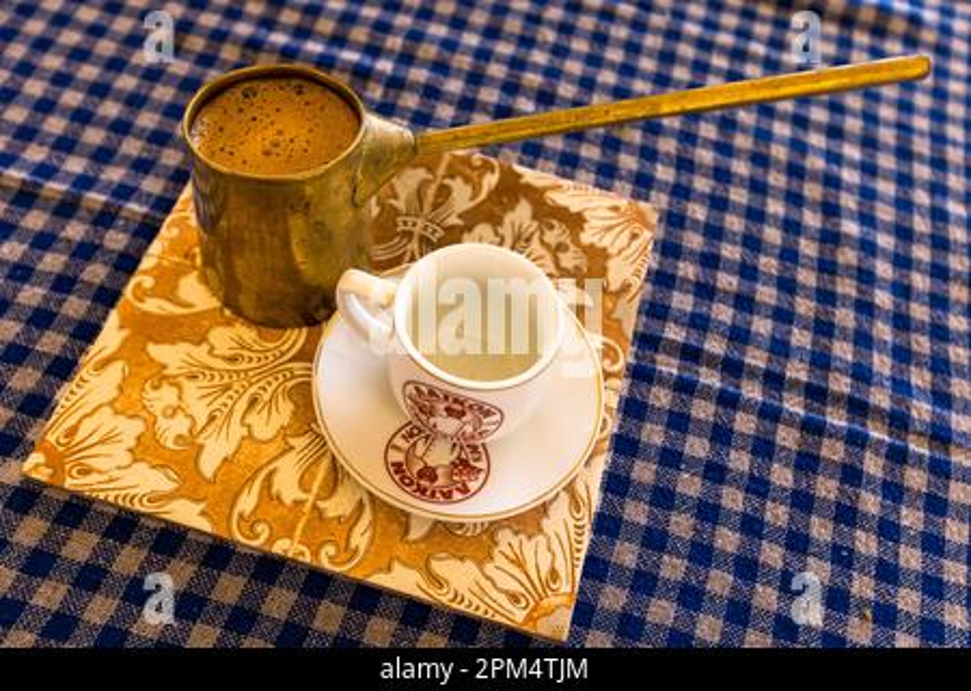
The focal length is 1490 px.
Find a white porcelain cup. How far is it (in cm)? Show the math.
Pixel: (460, 337)
Endpoints: (339, 281), (549, 376)
Apparent size = √((549 − 339)² + (376 − 281)²) = 230 px
Actual size ≈ 8.8 cm
Distance = focal length × actual size / apparent size = 1490 × 8.8 / 230 = 57.0 cm
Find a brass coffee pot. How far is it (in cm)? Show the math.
Pixel: (333, 199)
Endpoints: (203, 238), (922, 57)
Apparent size = √((922 − 203)² + (238 − 57)²) = 741 px
Actual size ≈ 28.3 cm
Distance = focal length × actual size / apparent size = 1490 × 28.3 / 741 = 56.9 cm
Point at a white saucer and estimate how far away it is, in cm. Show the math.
Pixel: (503, 458)
Endpoints: (318, 417), (592, 445)
Apparent size = √((592 − 318)² + (445 − 417)²) = 275 px
Actual size ≈ 10.8 cm
Distance = focal length × actual size / apparent size = 1490 × 10.8 / 275 = 58.5 cm
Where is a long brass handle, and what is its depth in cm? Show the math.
Pixel: (676, 104)
Endpoints: (417, 143), (926, 65)
Apparent size = √((926 − 417)² + (143 − 65)²) = 515 px
Actual size ≈ 19.1 cm
Distance = focal length × actual size / apparent size = 1490 × 19.1 / 515 = 55.3 cm
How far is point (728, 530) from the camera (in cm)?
61.6
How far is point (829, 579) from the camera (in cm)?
61.0
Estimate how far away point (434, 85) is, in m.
0.770
